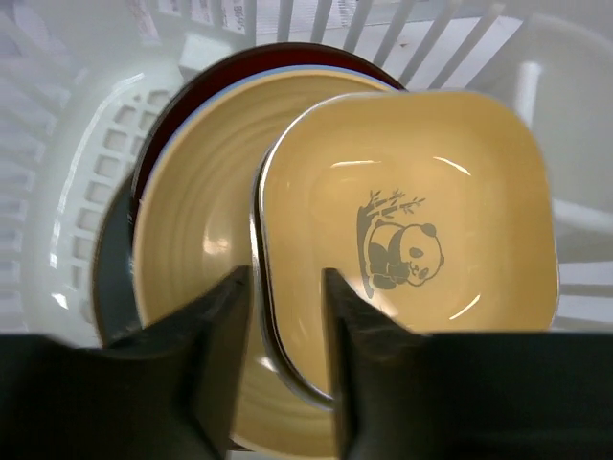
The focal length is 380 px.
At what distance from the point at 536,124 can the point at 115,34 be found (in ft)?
0.921

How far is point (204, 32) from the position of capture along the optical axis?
0.846ft

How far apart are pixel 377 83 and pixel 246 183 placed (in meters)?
0.090

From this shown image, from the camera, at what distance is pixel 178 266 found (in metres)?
0.173

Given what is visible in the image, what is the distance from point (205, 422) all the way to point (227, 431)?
18 millimetres

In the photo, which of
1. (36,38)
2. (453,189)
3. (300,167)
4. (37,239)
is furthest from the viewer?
(37,239)

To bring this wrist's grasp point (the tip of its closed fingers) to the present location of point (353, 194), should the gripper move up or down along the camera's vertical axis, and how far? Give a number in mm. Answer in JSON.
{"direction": "up", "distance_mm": 37}

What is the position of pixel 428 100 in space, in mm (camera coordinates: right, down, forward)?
(63, -65, 182)

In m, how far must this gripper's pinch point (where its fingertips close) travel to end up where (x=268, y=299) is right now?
0.016

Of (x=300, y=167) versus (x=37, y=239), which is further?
(x=37, y=239)

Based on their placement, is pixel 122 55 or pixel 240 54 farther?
pixel 122 55

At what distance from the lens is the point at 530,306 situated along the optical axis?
0.611ft

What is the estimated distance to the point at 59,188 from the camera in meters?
0.273

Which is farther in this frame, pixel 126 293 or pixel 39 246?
pixel 39 246

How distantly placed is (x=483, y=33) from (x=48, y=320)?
1.095 feet

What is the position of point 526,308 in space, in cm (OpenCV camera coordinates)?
(11.5, 3.8, 18.8)

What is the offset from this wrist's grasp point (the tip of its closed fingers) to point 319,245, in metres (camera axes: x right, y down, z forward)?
(0.015, -0.011, 0.038)

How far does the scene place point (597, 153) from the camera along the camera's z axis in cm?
21.3

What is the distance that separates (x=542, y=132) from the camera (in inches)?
8.78

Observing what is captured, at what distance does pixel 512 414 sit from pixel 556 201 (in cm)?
22.7

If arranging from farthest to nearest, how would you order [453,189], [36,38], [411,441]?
[36,38]
[453,189]
[411,441]

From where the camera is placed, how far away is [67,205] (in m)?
0.276

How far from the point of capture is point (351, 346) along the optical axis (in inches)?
2.85

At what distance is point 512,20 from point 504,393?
23.3cm

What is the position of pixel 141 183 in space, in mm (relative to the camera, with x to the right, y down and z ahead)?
(-75, -24, 177)

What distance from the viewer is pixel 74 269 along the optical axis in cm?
27.4

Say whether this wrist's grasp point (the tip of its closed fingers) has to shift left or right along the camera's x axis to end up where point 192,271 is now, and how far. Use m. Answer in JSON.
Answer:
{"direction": "left", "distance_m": 0.044}
